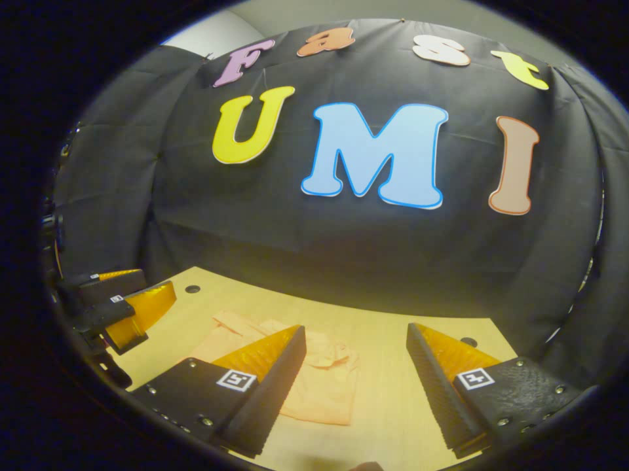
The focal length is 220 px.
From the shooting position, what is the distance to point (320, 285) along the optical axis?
0.570m

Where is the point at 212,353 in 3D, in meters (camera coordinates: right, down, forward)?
(-0.234, 0.274, 0.339)

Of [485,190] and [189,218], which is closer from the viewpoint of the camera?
[485,190]

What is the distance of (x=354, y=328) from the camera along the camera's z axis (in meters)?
0.472

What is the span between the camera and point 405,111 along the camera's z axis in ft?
1.299

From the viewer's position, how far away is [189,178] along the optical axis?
25.80 inches

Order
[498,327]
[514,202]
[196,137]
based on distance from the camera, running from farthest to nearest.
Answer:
[196,137] > [498,327] > [514,202]

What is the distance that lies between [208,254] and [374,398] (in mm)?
688

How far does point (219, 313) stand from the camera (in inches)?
19.16

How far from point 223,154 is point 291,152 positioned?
10.20 inches

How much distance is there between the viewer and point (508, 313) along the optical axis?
38.6cm

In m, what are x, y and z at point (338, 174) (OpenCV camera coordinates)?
(0.054, -0.169, 0.488)

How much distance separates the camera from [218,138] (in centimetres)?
60.9

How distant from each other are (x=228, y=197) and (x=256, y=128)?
257 millimetres

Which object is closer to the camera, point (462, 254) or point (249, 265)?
point (462, 254)

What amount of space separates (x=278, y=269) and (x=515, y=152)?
754 mm

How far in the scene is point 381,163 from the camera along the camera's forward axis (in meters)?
0.443

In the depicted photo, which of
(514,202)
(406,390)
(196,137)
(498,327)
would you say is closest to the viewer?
(406,390)

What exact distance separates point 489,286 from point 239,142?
90.1cm

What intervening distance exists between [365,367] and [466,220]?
0.444 metres

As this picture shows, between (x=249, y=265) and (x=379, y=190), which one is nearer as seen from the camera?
(x=379, y=190)

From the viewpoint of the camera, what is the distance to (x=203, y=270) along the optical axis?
0.713m

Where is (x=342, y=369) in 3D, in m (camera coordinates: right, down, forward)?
(0.038, 0.287, 0.319)
